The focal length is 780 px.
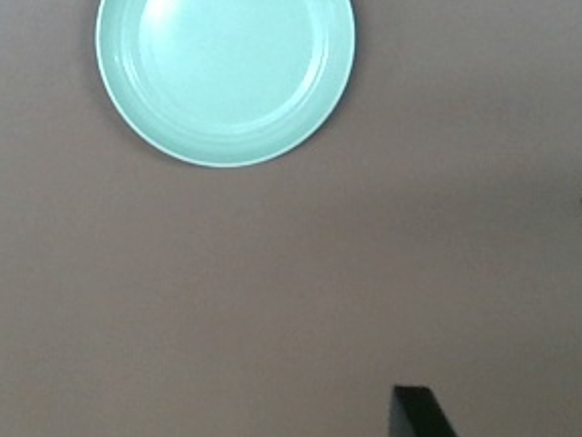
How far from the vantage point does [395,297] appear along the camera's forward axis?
680 millimetres

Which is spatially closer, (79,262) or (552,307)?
(79,262)

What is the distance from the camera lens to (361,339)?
68.7cm

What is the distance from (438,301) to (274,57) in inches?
9.74

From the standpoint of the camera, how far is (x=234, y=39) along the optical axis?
610mm

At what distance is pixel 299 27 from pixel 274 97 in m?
0.059

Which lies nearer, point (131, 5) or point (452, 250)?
point (131, 5)

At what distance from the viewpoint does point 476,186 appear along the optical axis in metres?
0.662

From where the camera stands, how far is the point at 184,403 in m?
0.689

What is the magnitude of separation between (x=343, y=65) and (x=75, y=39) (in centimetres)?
21.5

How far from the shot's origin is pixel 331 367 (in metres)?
0.691

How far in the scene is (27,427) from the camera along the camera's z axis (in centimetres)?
68.3

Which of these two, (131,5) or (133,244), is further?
(133,244)

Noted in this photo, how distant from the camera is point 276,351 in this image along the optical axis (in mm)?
683

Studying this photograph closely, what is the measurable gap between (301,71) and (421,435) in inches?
19.94

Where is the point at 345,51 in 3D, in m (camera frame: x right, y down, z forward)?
(0.041, -0.130, 0.602)

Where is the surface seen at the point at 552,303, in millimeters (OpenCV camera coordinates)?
(218, 69, 693)

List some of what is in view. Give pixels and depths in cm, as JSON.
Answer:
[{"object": "green plate", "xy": [226, 35], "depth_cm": 60.9}]
